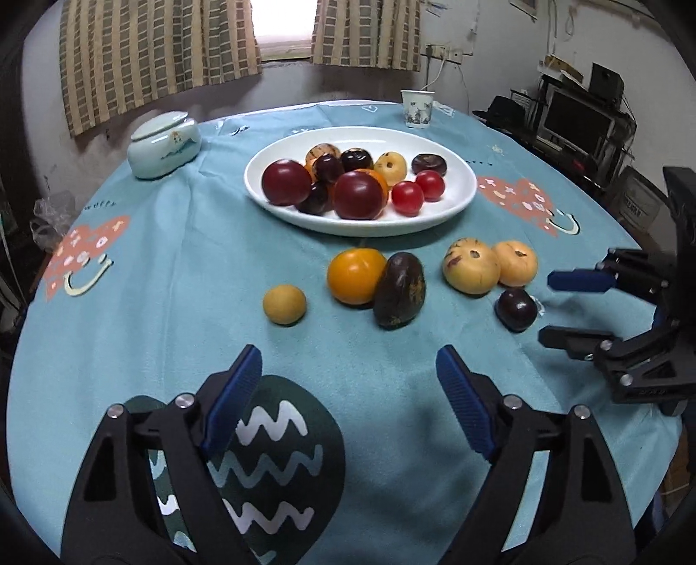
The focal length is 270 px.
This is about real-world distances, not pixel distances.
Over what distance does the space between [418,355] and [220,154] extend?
402 mm

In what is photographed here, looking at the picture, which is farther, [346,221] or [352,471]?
[346,221]

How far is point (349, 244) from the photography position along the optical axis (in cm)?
21.7

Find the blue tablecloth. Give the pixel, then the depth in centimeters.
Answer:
(131, 313), 15.7 centimeters

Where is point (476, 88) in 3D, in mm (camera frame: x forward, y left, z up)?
(1050, -692, 1002)

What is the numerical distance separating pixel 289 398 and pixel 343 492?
5.9 centimetres

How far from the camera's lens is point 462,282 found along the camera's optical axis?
18.0 centimetres

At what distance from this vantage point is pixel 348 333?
0.165 metres

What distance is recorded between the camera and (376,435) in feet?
0.393

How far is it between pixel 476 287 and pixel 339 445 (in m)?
0.138

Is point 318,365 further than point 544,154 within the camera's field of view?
No

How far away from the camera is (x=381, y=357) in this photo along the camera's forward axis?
0.502 feet

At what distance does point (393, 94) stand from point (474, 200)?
1.055 meters

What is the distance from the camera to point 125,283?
0.578 feet

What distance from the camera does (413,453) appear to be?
0.112m

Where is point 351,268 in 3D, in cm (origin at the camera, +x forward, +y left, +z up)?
(16.2, -0.2, 0.4)

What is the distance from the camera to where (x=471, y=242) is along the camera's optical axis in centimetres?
18.9

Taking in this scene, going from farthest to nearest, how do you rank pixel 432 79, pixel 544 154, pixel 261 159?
pixel 432 79, pixel 544 154, pixel 261 159
